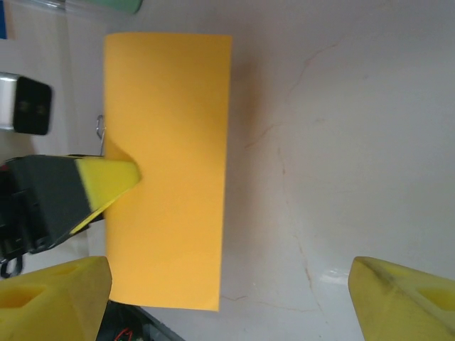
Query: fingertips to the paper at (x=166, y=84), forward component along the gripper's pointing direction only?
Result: Approx. 5.0 in.
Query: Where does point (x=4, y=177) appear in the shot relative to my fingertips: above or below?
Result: Above.
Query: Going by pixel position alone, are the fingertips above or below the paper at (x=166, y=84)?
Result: Below.
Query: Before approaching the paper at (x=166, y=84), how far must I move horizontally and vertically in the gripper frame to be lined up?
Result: 1.7 in to the left and 1.5 in up.
